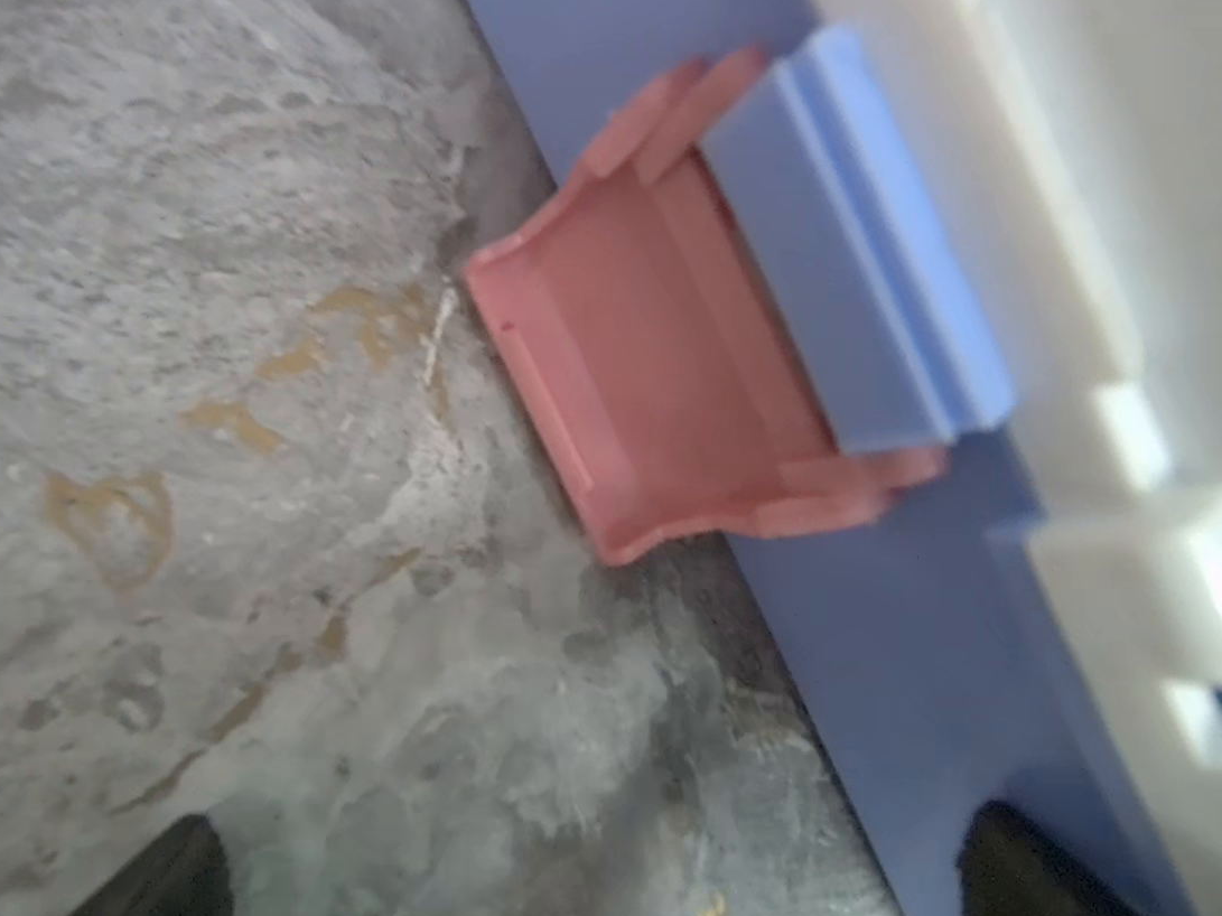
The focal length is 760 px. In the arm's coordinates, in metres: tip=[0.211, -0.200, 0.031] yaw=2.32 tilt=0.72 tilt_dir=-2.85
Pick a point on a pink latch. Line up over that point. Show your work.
Pink latch: at (655, 357)
Spot straight below the gripper: (531, 802)
Gap right in the image: about 0.006 m
Gap up in the image: about 0.058 m
Image right, in the arm's axes = (cos(yaw), sin(yaw)) = (cos(2.32), sin(2.32)) = (-0.681, 0.732)
Image up, in the arm's axes = (-sin(yaw), cos(yaw)) = (-0.732, -0.681)
Move = gap right * image right + gap up * image up = 0.006 * (-0.681, 0.732) + 0.058 * (-0.732, -0.681) = (-0.047, -0.035) m
Target = tip + move = (0.211, -0.200) + (-0.047, -0.035) = (0.164, -0.235) m
Length of the move = sqrt((-0.047)^2 + (-0.035)^2) = 0.059 m
Already lined up (within 0.02 m)? 0.059 >= 0.02, so no
